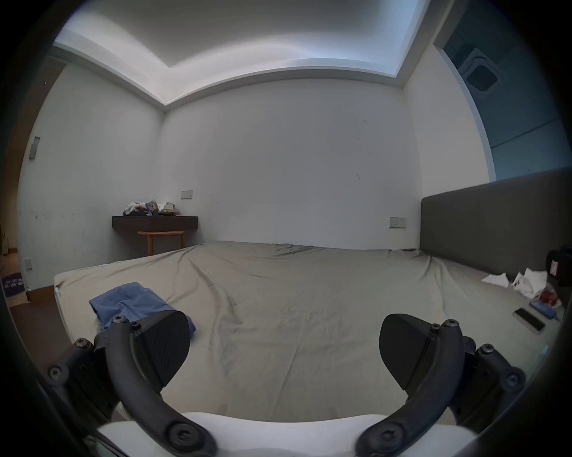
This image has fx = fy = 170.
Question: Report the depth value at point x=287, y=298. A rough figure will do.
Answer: 48 centimetres

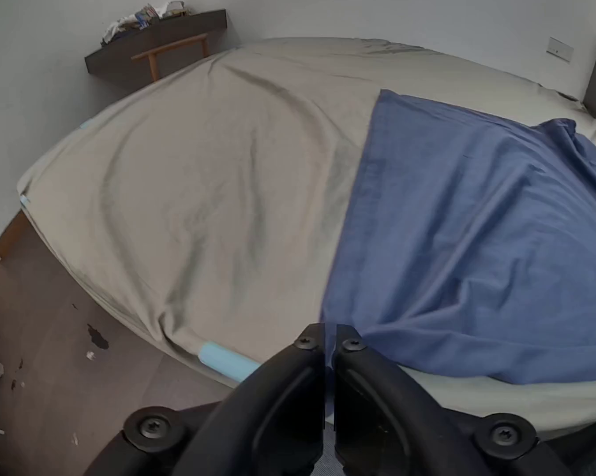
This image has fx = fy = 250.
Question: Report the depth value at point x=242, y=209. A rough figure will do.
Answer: 25 centimetres

